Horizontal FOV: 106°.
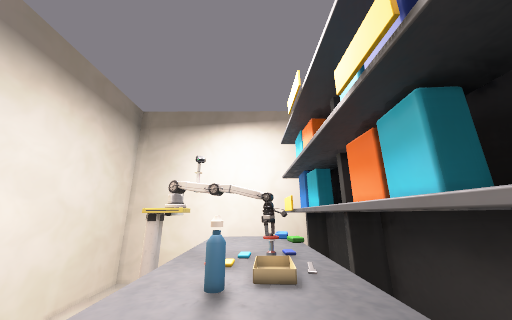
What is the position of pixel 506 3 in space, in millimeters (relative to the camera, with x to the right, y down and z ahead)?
(480, -300, 374)

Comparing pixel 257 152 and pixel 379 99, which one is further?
pixel 257 152

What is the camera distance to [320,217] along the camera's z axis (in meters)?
2.088

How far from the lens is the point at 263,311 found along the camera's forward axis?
0.444 metres

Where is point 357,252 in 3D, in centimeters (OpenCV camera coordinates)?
(59.0, 53.7, 113.3)

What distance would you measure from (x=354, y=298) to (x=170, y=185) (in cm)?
118.9

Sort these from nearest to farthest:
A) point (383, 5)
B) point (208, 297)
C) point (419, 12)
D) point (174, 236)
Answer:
point (419, 12), point (383, 5), point (208, 297), point (174, 236)

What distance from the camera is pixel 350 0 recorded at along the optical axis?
0.767m

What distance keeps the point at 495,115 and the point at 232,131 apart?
313.6cm

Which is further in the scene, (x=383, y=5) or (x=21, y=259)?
(x=21, y=259)

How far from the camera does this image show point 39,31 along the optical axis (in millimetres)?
1845

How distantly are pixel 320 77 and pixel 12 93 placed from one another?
2.478 metres

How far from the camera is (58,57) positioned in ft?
6.641

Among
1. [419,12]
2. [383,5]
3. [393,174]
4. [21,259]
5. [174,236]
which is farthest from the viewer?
[174,236]

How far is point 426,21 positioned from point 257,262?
2.914ft

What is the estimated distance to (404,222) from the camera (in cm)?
99.9

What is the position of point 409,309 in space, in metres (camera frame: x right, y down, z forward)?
(0.353, 0.344, 0.448)

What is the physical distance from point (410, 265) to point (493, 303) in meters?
0.338

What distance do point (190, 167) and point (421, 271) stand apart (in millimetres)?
3086

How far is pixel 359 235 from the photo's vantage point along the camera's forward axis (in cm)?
115.8

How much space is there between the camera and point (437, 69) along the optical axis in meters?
0.546

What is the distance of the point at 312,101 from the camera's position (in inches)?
57.50
